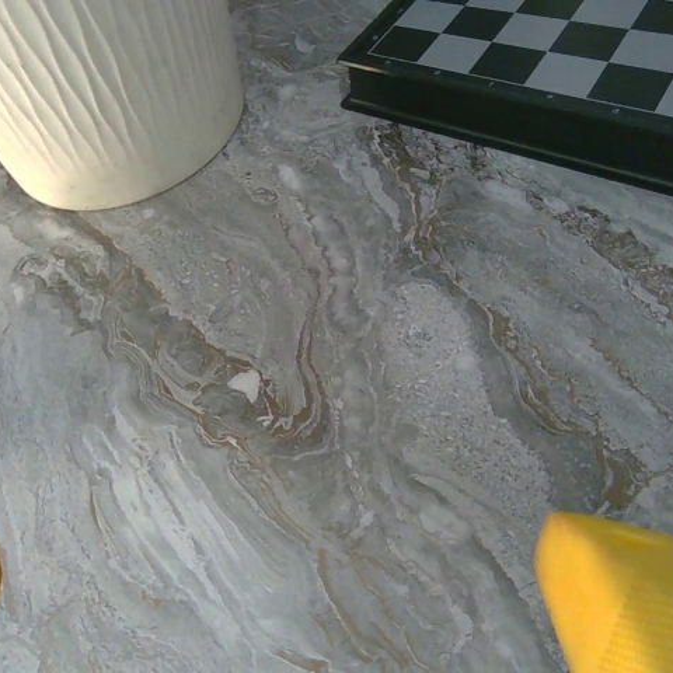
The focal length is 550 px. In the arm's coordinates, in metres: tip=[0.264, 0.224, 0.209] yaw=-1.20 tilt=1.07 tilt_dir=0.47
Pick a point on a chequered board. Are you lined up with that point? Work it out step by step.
Chequered board: at (635, 55)
Where the gripper would land if it went straight down: (349, 655)
Offset right in the picture: about 0.230 m
Offset up in the picture: about 0.331 m
Picture right, in the arm's axes = (cos(yaw), sin(yaw)) = (cos(-1.20), sin(-1.20)) = (0.362, -0.932)
Picture up, in the arm's axes = (-sin(yaw), cos(yaw)) = (0.932, 0.362)
Move = offset right * picture right + offset up * picture up = 0.230 * (0.362, -0.932) + 0.331 * (0.932, 0.362) = (0.392, -0.095) m
Goal = tip + move = (0.264, 0.224) + (0.392, -0.095) = (0.656, 0.129) m
Length of the move = sqrt(0.392^2 + (-0.095)^2) = 0.403 m
Lined up (within 0.02 m)? 0.403 >= 0.02, so no
